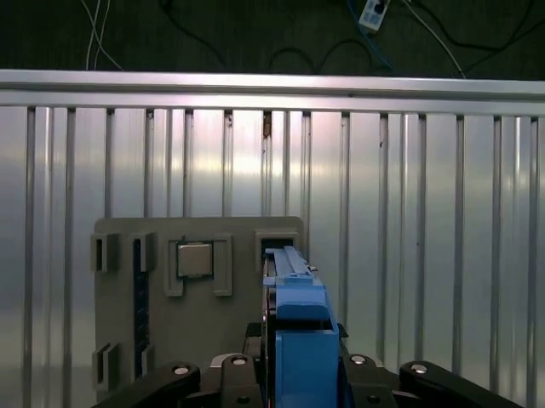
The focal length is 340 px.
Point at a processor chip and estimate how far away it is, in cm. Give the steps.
Position in the image: (194, 258)
Edge pixels: (177, 260), (212, 260)
Apparent span = 212 - 177 = 35 px
Physical span ≈ 3.3 cm
Distance from the camera = focal length * physical span / apparent span = 340 * 3.3 / 35 = 32.1 cm
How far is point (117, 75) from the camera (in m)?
0.34
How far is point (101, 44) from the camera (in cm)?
117.7
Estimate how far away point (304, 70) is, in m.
1.19
